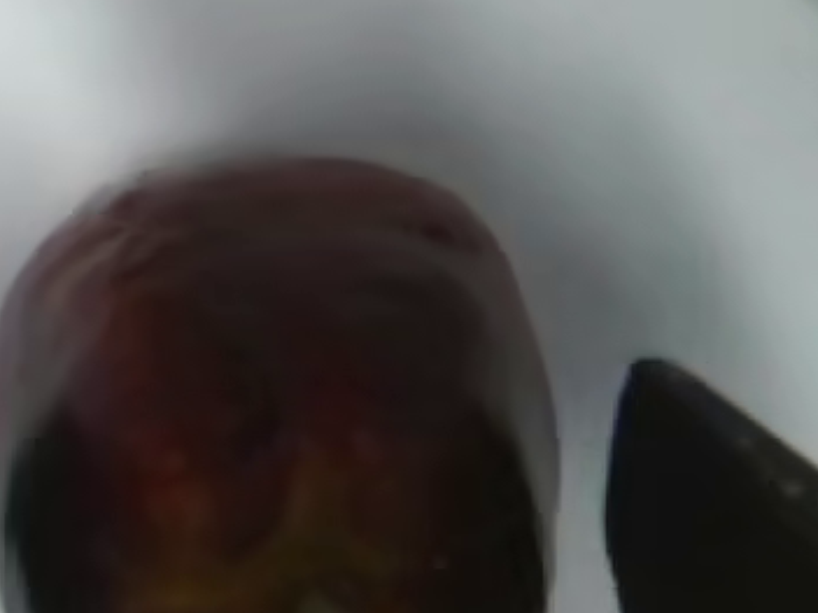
Operator: Estimate the gripper-frame move that brings the fingertips to the apple located at (269, 437). Reply in plain English.
Robot: Travel 0.1 in left, 0.7 in up and 0.9 in back.
